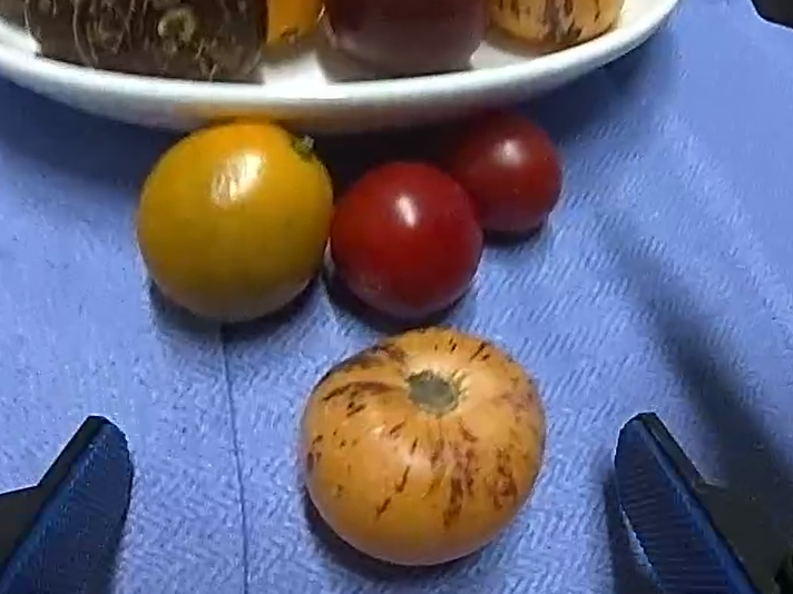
[INFO] the plain yellow fruit at (x=237, y=206) measured width: 3.6 centimeters.
[INFO] the red tomato at (x=404, y=240) aperture needed: 2.9 centimeters.
[INFO] the plain yellow fruit at (x=237, y=206) z distance from camera: 11.6 centimeters.
[INFO] the red tomato at (x=404, y=240) to the plain yellow fruit at (x=237, y=206) straight line: 3.1 centimeters.
